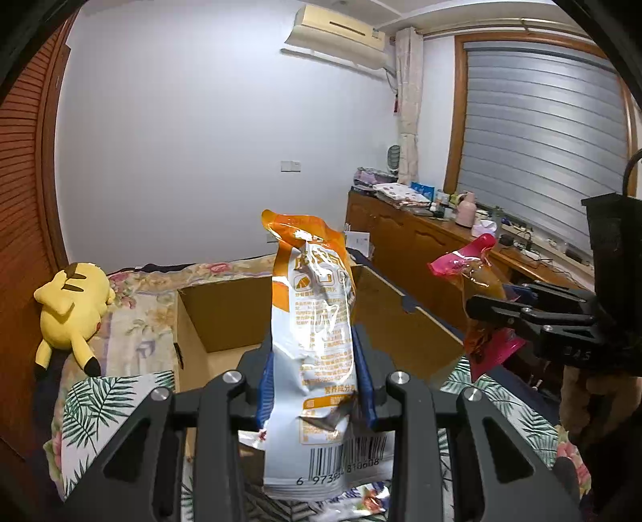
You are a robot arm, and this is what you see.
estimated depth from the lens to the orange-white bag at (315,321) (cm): 11.7
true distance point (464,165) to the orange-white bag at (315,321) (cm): 204.8
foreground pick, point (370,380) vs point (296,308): point (370,380)
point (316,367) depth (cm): 9.9
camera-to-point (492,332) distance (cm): 15.3
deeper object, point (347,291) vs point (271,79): point (271,79)
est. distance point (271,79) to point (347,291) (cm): 199.5
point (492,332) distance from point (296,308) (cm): 15.3
